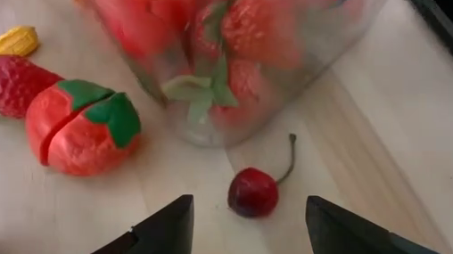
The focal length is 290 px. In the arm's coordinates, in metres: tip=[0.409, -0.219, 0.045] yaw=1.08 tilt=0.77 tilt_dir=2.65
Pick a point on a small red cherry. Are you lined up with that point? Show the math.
Small red cherry: pixel (252, 192)
Spot straight below the gripper: (248, 217)
Offset right in the image ≈ 0.002 m
Offset up in the image ≈ 0.010 m
Image right, in the arm's axes = (cos(yaw), sin(yaw)) = (cos(1.08), sin(1.08)) = (0.471, 0.882)
Image up, in the arm's axes = (-sin(yaw), cos(yaw)) = (-0.882, 0.471)
Move = offset right × image right + offset up × image up = 0.002 × (0.471, 0.882) + 0.010 × (-0.882, 0.471) = (-0.008, 0.006) m
Target = tip + move = (0.409, -0.219) + (-0.008, 0.006) = (0.401, -0.213) m
Distance to move = √((-0.008)² + 0.006²) = 0.010 m
Lined up (within 0.02 m)? 0.010 < 0.02, so yes
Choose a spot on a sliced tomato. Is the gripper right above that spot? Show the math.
Sliced tomato: pixel (78, 127)
Spot straight below the gripper: (248, 217)
Offset right in the image ≈ -0.067 m
Offset up in the image ≈ 0.029 m
Image right, in the arm's axes = (cos(yaw), sin(yaw)) = (cos(1.08), sin(1.08)) = (0.471, 0.882)
Image up, in the arm's axes = (-sin(yaw), cos(yaw)) = (-0.882, 0.471)
Move = offset right × image right + offset up × image up = -0.067 × (0.471, 0.882) + 0.029 × (-0.882, 0.471) = (-0.057, -0.045) m
Target = tip + move = (0.409, -0.219) + (-0.057, -0.045) = (0.352, -0.264) m
Distance to move = √((-0.057)² + (-0.045)²) = 0.073 m
Lined up (within 0.02 m)? 0.073 ≥ 0.02, so no
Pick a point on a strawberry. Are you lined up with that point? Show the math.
Strawberry: pixel (10, 83)
Spot straight below the gripper: (248, 217)
Offset right in the image ≈ -0.111 m
Offset up in the image ≈ 0.060 m
Image right, in the arm's axes = (cos(yaw), sin(yaw)) = (cos(1.08), sin(1.08)) = (0.471, 0.882)
Image up, in the arm's axes = (-sin(yaw), cos(yaw)) = (-0.882, 0.471)
Move = offset right × image right + offset up × image up = -0.111 × (0.471, 0.882) + 0.060 × (-0.882, 0.471) = (-0.105, -0.070) m
Target = tip + move = (0.409, -0.219) + (-0.105, -0.070) = (0.304, -0.289) m
Distance to move = √((-0.105)² + (-0.070)²) = 0.126 m
Lined up (within 0.02 m)? 0.126 ≥ 0.02, so no
